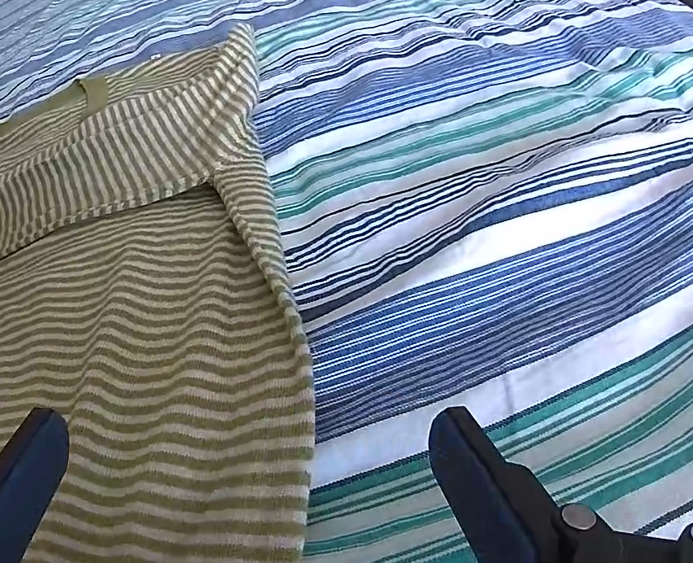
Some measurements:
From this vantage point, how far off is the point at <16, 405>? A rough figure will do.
179 millimetres
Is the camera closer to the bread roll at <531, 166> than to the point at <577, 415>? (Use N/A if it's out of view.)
N/A
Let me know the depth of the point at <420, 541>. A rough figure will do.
125 millimetres
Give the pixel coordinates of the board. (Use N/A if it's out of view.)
N/A
